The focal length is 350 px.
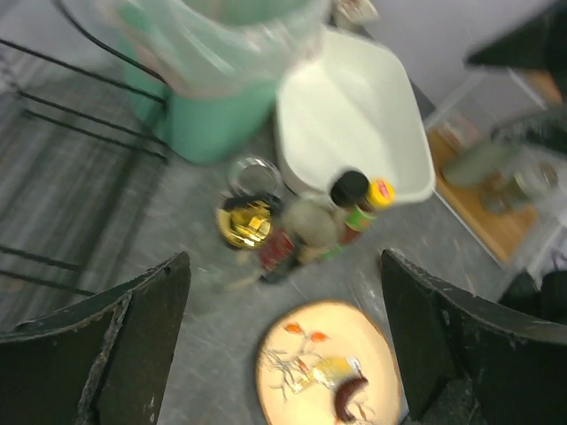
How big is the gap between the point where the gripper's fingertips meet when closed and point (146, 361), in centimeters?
6.6

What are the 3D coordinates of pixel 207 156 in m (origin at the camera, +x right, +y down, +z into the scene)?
(-0.120, -0.085, 0.515)

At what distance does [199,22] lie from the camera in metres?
0.30

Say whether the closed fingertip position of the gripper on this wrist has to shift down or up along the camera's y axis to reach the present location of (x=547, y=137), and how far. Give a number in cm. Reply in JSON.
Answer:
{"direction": "up", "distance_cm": 7.4}

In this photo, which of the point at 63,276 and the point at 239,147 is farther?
the point at 239,147

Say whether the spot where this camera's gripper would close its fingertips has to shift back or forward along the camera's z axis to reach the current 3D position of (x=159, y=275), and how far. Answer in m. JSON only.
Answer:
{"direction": "back", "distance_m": 0.035}

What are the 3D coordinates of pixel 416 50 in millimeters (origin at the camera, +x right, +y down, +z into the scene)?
(298, -381, 802)

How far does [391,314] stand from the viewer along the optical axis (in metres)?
0.13

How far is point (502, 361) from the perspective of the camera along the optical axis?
64 mm

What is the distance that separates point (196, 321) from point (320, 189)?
9.66 inches

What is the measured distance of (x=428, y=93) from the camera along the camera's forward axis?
0.82m

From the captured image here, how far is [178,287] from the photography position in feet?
0.44

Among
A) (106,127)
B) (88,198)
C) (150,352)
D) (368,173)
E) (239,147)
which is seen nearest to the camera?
(150,352)

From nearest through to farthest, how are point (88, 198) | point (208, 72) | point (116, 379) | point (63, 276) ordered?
point (116, 379)
point (208, 72)
point (63, 276)
point (88, 198)

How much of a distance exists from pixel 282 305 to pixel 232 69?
0.32m

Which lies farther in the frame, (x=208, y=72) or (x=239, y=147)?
(x=239, y=147)

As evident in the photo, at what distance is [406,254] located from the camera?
1.966 ft

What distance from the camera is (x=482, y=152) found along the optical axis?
61.5cm

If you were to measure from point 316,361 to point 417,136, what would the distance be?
427mm

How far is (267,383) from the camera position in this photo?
1.400ft

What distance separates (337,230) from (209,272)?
0.690 ft

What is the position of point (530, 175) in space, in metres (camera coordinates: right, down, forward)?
(0.433, -0.068, 0.617)

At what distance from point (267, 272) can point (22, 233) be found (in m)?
0.30

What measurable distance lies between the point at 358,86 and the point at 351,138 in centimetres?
14.5

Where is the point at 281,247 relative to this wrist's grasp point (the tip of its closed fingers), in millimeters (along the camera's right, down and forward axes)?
(-6, 19, 242)

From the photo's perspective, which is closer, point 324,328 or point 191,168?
point 324,328

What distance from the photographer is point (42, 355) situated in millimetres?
60
